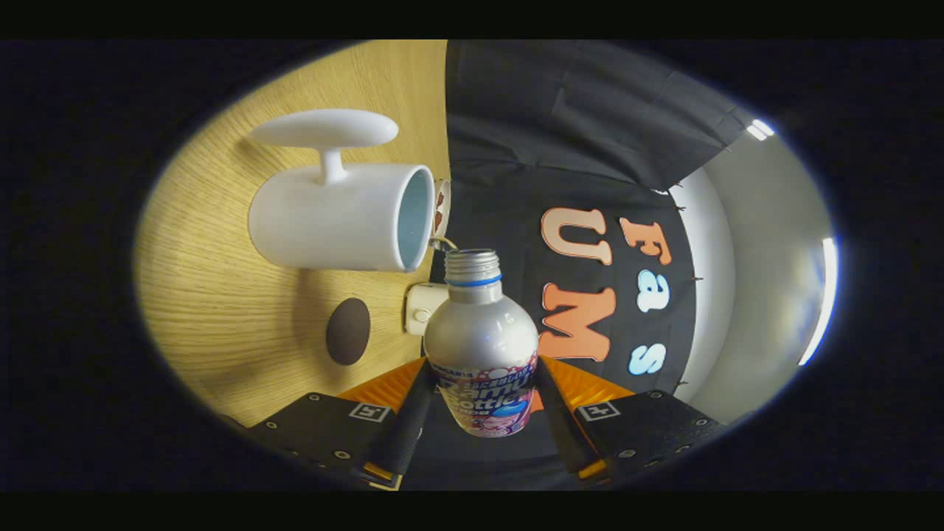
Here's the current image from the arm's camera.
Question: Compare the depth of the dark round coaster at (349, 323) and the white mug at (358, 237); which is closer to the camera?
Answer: The white mug

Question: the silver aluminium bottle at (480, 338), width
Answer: 2.4in

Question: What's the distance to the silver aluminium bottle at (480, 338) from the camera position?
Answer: 4.3in

